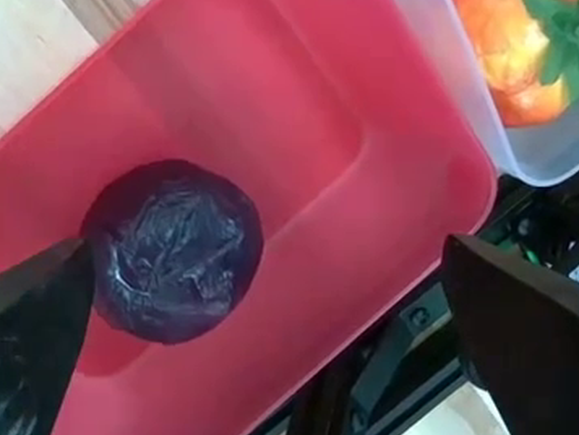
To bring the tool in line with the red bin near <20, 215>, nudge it left.
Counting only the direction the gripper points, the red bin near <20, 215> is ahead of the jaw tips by 3.4 inches.
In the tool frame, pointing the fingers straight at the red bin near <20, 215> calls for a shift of 3.4 inches left and 1.2 inches down.
